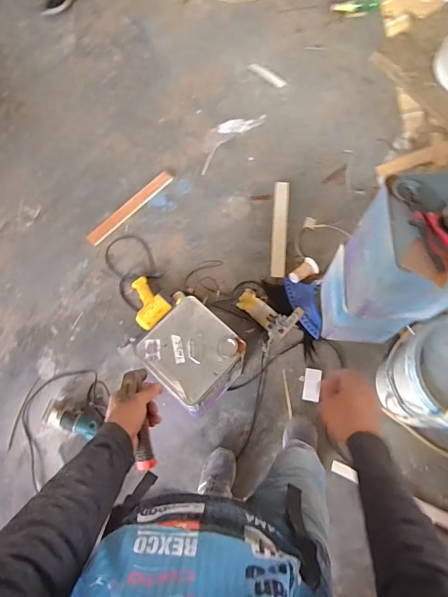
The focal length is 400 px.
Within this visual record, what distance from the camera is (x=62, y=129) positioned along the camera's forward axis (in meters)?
1.64

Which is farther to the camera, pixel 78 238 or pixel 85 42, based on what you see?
pixel 85 42

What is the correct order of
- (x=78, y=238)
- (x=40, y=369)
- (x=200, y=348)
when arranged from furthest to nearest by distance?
(x=78, y=238)
(x=40, y=369)
(x=200, y=348)

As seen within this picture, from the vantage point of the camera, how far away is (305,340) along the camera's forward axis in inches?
56.21

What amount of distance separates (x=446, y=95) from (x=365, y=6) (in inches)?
56.14

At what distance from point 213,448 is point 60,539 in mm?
921

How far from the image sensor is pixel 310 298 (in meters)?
1.44

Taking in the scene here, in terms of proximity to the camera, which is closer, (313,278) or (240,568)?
(240,568)

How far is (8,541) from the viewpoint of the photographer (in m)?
0.43

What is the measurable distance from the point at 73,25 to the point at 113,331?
4.638 feet

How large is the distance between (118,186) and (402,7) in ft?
3.65

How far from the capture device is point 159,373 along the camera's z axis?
3.609 ft

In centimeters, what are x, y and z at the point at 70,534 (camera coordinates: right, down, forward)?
(-17.0, 26.2, 44.5)

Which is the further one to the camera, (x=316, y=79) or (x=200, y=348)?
(x=316, y=79)

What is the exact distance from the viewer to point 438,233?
80.3cm

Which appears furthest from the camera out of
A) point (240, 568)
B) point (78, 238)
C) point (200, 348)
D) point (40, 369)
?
point (78, 238)

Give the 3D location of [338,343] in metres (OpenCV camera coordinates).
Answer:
(0.422, 0.168, 1.483)

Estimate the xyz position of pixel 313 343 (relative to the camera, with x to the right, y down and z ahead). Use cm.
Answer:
(32.2, 16.4, 144.2)

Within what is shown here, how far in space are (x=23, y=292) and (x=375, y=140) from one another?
152.6 centimetres

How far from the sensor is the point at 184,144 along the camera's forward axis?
1688 mm

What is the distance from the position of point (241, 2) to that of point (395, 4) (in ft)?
3.49

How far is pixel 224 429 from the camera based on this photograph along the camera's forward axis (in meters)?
1.33

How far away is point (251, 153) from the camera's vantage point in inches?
66.55
